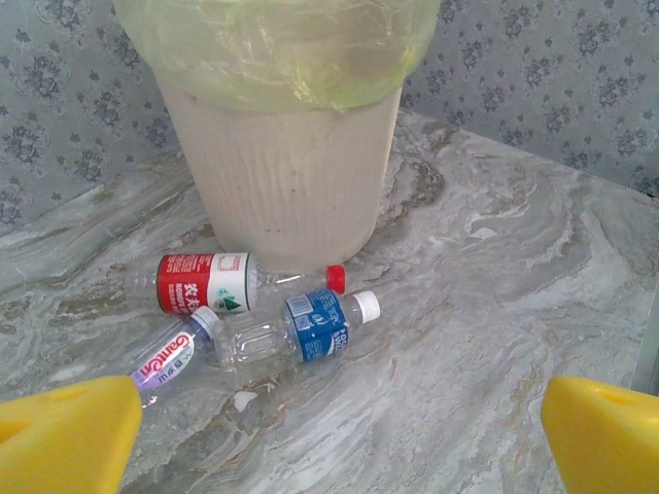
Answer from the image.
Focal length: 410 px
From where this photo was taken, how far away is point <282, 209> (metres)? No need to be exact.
0.40
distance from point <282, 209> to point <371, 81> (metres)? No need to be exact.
0.15
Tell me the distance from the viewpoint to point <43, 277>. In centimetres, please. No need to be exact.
48
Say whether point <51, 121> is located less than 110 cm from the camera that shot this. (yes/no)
Yes.
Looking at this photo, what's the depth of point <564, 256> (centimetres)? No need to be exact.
51
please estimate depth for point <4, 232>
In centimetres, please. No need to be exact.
52
